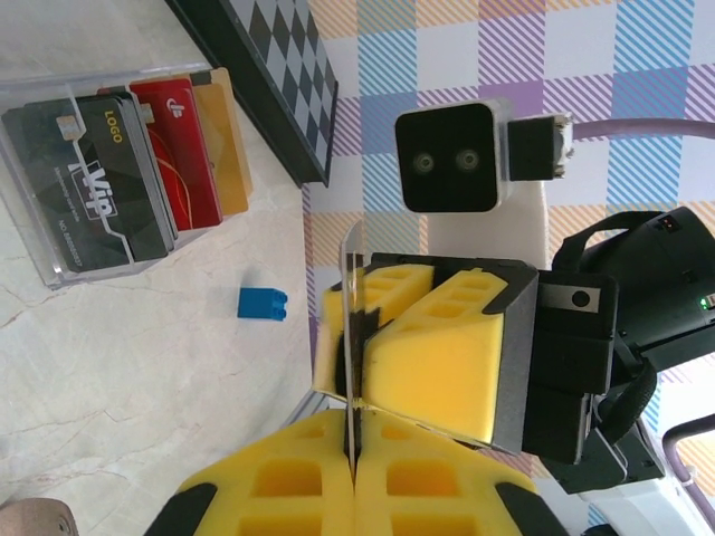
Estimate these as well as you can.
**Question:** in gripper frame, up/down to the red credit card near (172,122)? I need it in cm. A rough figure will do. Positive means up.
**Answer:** 4

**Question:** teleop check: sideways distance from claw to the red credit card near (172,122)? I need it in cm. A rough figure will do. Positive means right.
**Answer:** -11

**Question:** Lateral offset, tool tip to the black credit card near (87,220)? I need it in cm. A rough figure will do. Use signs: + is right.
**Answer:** -14

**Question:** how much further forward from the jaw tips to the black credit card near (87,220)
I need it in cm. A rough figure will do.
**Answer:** 15

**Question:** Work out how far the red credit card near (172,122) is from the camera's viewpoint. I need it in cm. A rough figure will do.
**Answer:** 26

